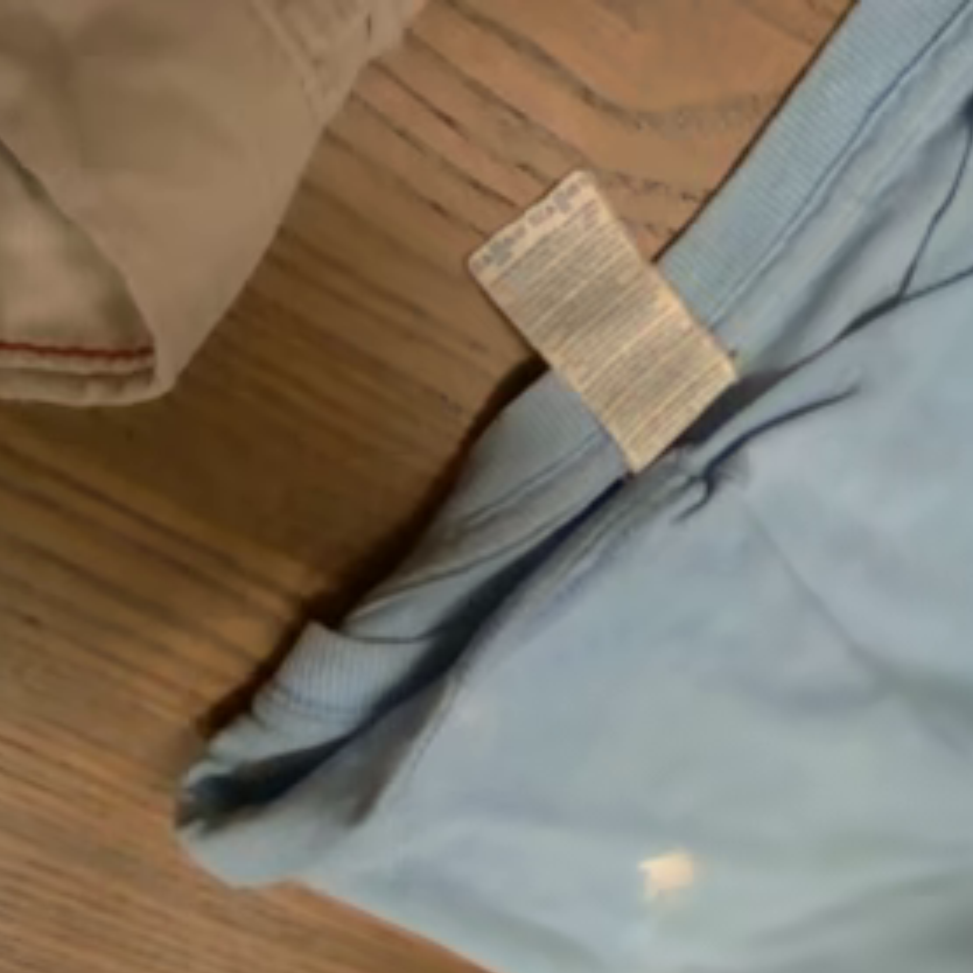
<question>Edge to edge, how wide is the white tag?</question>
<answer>1.0 inches</answer>
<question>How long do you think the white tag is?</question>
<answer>1.9 inches</answer>
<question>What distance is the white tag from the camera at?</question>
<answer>7.9 inches</answer>
